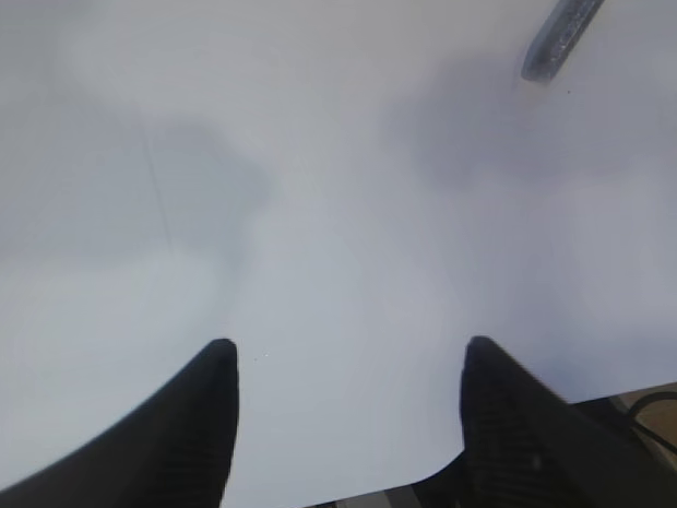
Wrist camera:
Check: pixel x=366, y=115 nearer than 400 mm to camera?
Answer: yes
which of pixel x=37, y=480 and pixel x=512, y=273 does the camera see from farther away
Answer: pixel x=512, y=273
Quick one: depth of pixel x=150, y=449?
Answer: about 77 mm
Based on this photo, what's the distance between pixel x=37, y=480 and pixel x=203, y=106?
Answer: about 217 mm
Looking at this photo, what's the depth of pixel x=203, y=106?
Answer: about 261 mm
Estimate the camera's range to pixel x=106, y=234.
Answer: about 261 mm
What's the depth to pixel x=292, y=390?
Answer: about 278 mm
